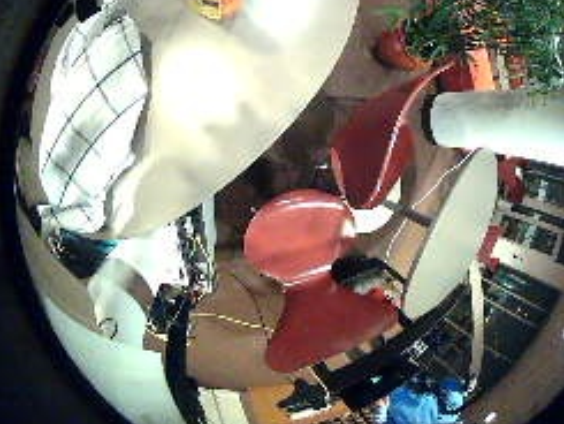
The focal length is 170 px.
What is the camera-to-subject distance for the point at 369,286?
134.3 cm

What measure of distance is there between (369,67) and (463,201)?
1132mm

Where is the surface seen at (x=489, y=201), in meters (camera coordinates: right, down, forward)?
(0.787, 0.011, 0.362)

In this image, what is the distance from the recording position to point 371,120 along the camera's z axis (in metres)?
0.336

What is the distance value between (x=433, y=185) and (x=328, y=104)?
1.690 m

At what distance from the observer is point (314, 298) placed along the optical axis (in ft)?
2.284

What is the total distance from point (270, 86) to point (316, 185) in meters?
0.942

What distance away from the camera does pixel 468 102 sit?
0.646 metres

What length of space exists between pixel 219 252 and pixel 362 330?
92.1cm

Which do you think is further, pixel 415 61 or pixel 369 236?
pixel 369 236

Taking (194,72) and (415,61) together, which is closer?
(194,72)

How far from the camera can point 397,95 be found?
285mm

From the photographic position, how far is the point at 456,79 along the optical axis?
75.2 centimetres

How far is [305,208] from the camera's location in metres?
0.681

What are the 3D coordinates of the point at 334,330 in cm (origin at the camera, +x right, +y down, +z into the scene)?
(15.3, 42.0, 53.5)

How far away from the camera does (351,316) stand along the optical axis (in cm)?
56.8

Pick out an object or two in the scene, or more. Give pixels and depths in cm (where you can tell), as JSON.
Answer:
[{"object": "potted plant", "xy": [493, 3]}, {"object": "round white table", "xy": [286, 49], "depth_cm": 17.9}]

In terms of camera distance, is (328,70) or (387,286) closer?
(328,70)
